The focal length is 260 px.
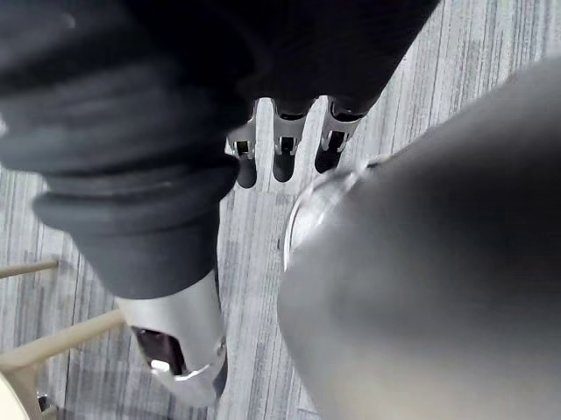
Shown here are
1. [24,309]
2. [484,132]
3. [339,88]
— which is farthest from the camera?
[24,309]

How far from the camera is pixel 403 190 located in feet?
0.23

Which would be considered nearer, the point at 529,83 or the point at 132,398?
the point at 529,83

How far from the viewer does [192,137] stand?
0.05m

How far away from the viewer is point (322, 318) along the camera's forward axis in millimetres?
76

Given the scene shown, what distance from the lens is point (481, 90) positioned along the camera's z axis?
0.54 meters

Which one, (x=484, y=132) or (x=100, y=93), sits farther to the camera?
(x=484, y=132)

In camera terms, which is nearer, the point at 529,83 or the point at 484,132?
the point at 484,132

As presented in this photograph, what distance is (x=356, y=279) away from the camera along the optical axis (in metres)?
0.07

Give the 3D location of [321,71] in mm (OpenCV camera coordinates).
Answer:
(13, -40, 71)

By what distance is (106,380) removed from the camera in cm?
69.4

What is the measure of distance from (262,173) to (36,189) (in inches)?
27.10

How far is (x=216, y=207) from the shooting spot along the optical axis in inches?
2.44

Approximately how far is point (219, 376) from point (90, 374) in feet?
2.84

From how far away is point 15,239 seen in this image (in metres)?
0.78

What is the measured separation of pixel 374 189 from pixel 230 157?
0.157ft

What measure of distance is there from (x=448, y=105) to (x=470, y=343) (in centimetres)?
65.5

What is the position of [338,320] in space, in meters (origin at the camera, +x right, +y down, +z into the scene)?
(0.018, 0.027, 0.071)

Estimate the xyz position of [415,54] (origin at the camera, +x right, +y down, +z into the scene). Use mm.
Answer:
(307, -355, 569)

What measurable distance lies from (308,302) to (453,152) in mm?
56

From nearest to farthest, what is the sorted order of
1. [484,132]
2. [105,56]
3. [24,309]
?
[105,56]
[484,132]
[24,309]

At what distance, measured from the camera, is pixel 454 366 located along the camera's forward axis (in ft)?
0.15

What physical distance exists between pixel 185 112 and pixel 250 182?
11.2 centimetres
